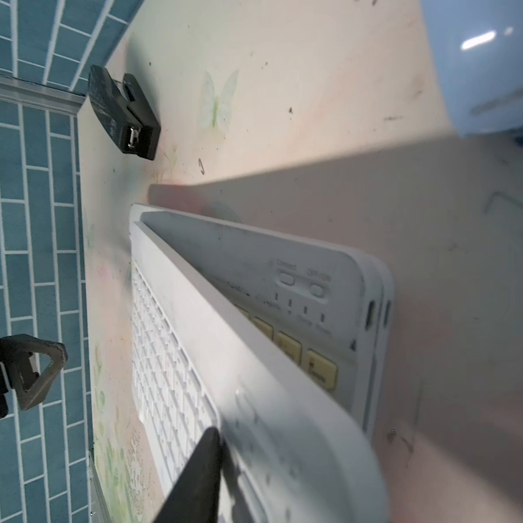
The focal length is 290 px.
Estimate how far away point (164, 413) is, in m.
0.151
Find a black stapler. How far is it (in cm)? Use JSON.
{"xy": [124, 115], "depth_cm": 24.4}
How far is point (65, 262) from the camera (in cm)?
62.0
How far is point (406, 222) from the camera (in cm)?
9.7
